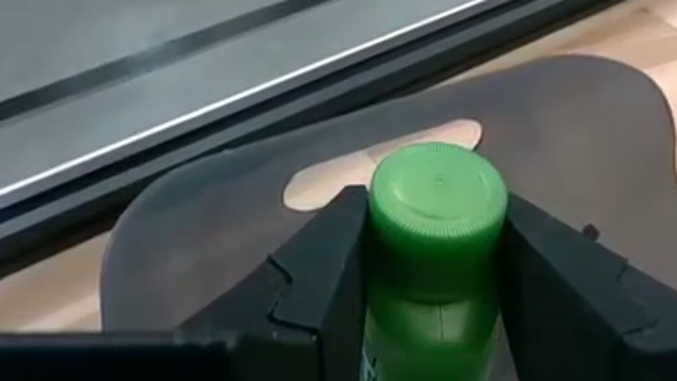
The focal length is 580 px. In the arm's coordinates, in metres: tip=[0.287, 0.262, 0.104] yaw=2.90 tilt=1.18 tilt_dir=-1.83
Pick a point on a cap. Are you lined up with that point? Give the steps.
Cap: pixel (437, 201)
Where the gripper would land, going straight down: (430, 213)
Offset right in the image ~ -0.001 m
Offset up in the image ~ -0.008 m (measured in the arm's xy plane; from this camera angle, the point appears above the landing spot)
Image right, in the arm's axes = (cos(yaw), sin(yaw)) = (cos(2.90), sin(2.90)) = (-0.971, 0.239)
Image up, in the arm's axes = (-sin(yaw), cos(yaw)) = (-0.239, -0.971)
Move = offset right * image right + offset up * image up = -0.001 * (-0.971, 0.239) + (-0.008) * (-0.239, -0.971) = (0.003, 0.008) m
Target = tip + move = (0.287, 0.262) + (0.003, 0.008) = (0.290, 0.270) m
Length of the move = sqrt(0.003**2 + 0.008**2) = 0.009 m
Lined up (within 0.02 m)? 0.009 < 0.02, so yes
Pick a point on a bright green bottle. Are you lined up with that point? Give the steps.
Bright green bottle: pixel (433, 319)
Where the gripper would land, going straight down: (430, 213)
Offset right in the image ~ 0.000 m
Offset up in the image ~ -0.021 m
Image right, in the arm's axes = (cos(yaw), sin(yaw)) = (cos(2.90), sin(2.90)) = (-0.971, 0.239)
Image up, in the arm's axes = (-sin(yaw), cos(yaw)) = (-0.239, -0.971)
Move = offset right * image right + offset up * image up = 0.000 * (-0.971, 0.239) + (-0.021) * (-0.239, -0.971) = (0.005, 0.020) m
Target = tip + move = (0.287, 0.262) + (0.005, 0.020) = (0.292, 0.282) m
Length of the move = sqrt(0.005**2 + 0.020**2) = 0.021 m
Lined up (within 0.02 m)? 0.021 >= 0.02, so no
